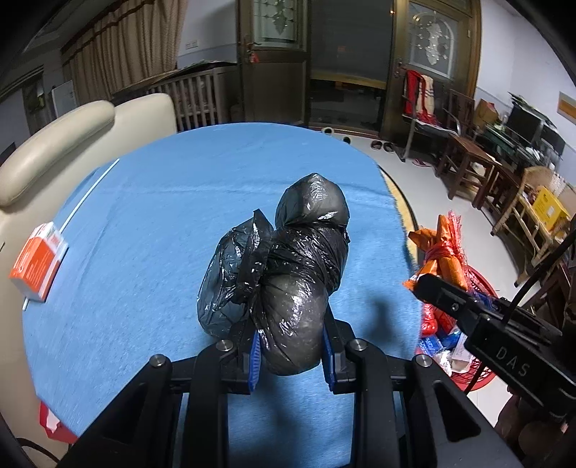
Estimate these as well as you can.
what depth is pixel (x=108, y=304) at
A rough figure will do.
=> Its depth is about 0.21 m.
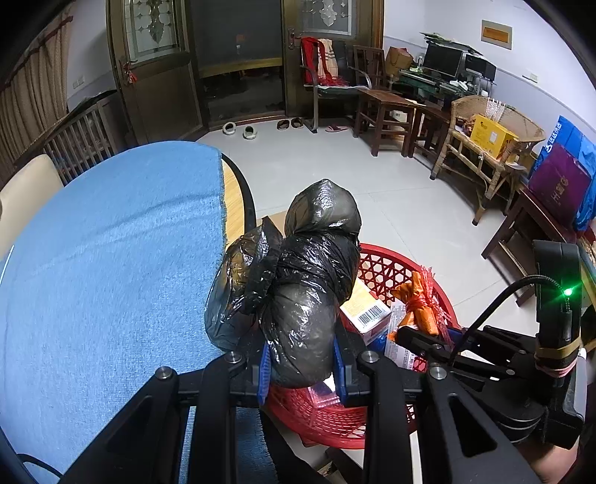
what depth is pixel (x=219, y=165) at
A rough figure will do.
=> Its depth is about 0.37 m.
